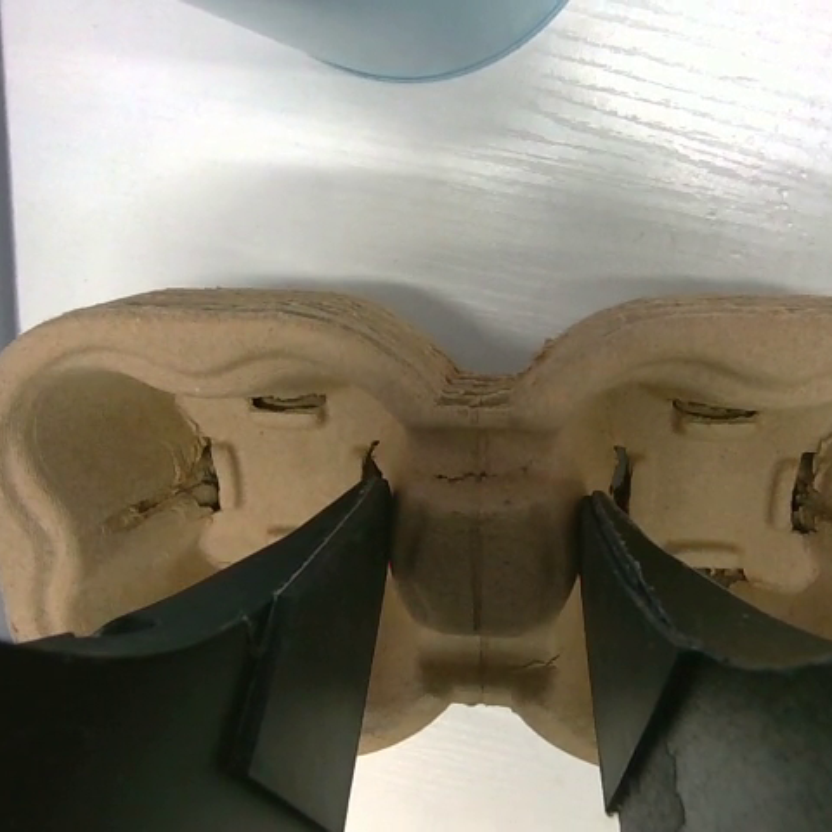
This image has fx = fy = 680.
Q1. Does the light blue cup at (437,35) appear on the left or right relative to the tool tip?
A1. left

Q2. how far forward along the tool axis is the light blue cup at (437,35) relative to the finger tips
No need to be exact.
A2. 9 cm

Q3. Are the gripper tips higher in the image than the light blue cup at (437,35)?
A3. no

